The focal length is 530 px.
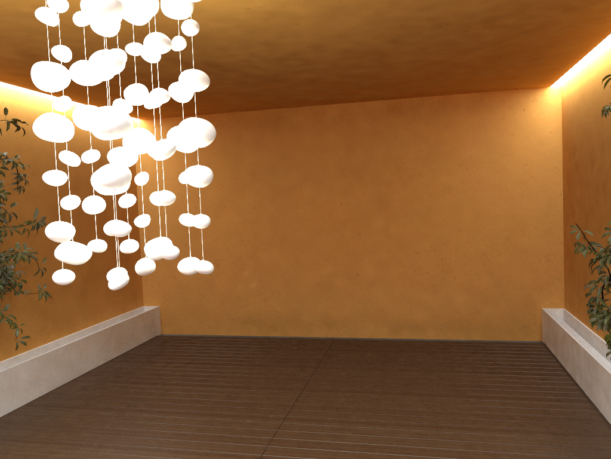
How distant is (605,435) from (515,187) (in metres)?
3.19

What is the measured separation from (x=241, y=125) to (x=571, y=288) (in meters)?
4.47

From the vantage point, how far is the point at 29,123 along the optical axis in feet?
17.8

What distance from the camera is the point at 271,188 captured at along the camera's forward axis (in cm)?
697

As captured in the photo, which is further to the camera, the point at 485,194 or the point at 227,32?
the point at 485,194

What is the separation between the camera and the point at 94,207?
7.54 feet

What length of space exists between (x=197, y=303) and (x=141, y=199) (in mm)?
1647

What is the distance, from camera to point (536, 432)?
392 centimetres

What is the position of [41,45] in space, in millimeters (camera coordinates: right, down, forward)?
(-1930, -1345, 3868)

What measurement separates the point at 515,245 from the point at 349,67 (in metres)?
3.07

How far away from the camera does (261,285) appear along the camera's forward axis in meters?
7.08

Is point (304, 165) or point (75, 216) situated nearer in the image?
point (75, 216)

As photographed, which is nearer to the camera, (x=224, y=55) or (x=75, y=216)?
(x=224, y=55)

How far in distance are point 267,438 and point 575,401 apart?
8.55 ft

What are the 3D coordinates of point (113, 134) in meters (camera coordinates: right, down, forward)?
(-0.67, -0.33, 1.85)

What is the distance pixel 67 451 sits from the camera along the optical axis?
3916 mm

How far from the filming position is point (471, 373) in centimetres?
526

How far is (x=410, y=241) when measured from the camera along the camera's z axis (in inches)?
261

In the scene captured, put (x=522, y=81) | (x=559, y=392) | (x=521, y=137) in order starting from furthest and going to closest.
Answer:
(x=521, y=137), (x=522, y=81), (x=559, y=392)

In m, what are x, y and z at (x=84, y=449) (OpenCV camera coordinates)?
(-1.65, 1.63, 3.94)

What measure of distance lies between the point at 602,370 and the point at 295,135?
14.2ft

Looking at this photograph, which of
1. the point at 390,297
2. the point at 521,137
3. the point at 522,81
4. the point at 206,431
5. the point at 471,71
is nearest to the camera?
the point at 206,431

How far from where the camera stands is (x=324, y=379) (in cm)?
527
